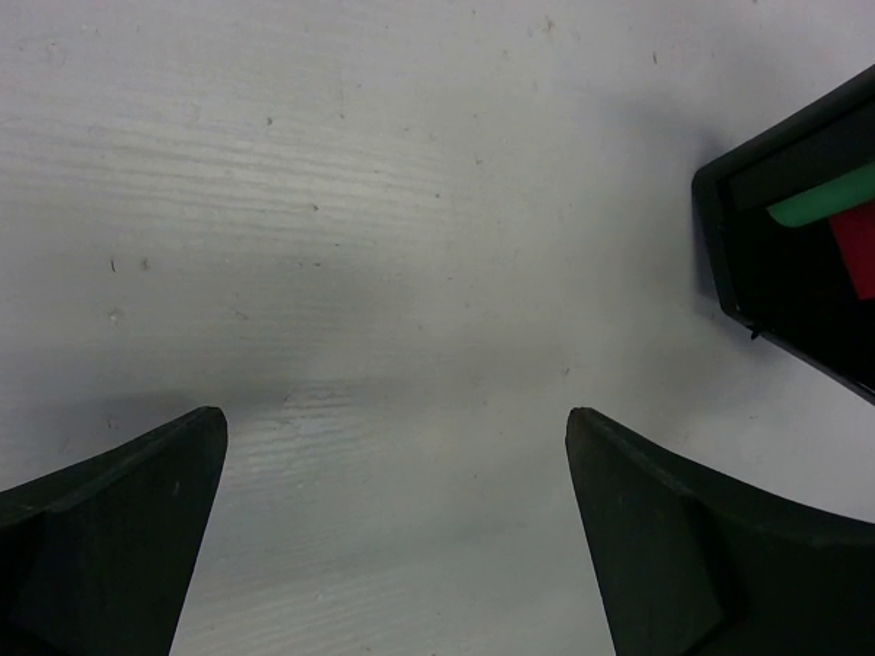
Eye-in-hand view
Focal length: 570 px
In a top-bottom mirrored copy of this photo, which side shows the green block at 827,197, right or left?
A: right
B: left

A

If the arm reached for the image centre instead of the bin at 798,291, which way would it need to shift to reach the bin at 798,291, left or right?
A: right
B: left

A

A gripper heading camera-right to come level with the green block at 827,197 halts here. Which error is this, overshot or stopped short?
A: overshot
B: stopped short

B

